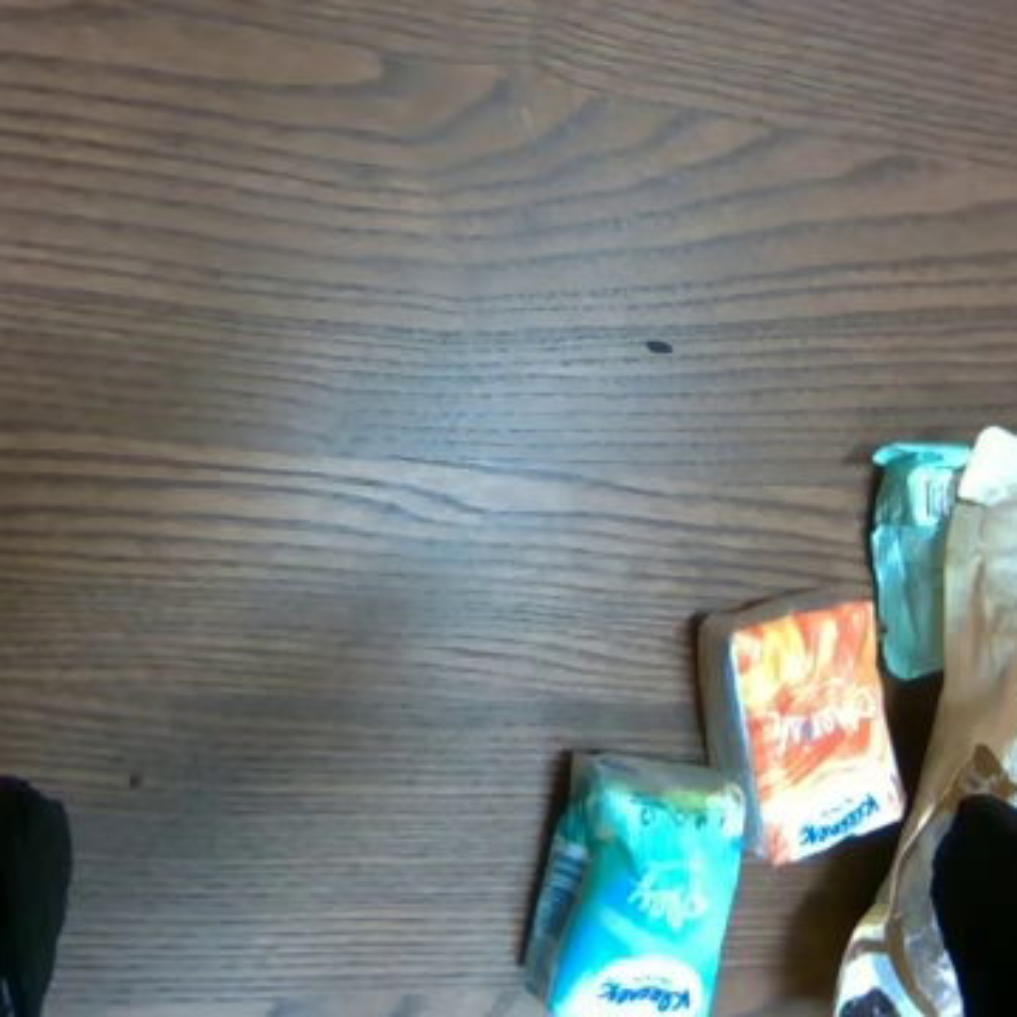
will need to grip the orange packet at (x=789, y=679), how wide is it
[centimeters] 5.4 centimeters
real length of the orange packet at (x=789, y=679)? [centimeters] 7.7 centimeters
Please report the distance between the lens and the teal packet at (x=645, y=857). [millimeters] 257 millimeters
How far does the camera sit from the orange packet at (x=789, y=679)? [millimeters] 276 millimeters
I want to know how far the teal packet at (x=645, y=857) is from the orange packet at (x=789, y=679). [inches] 2.7 inches
